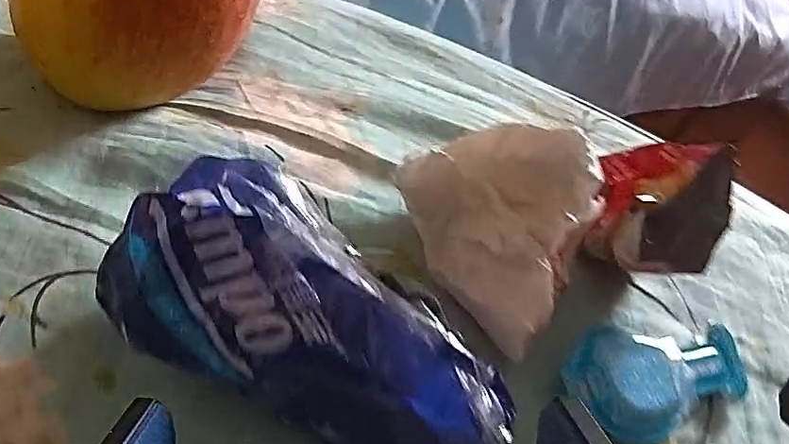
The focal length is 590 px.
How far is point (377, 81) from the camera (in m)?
0.25
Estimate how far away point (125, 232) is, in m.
0.13
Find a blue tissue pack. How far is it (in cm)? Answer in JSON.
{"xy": [228, 275], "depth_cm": 12.6}
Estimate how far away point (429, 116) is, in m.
0.24
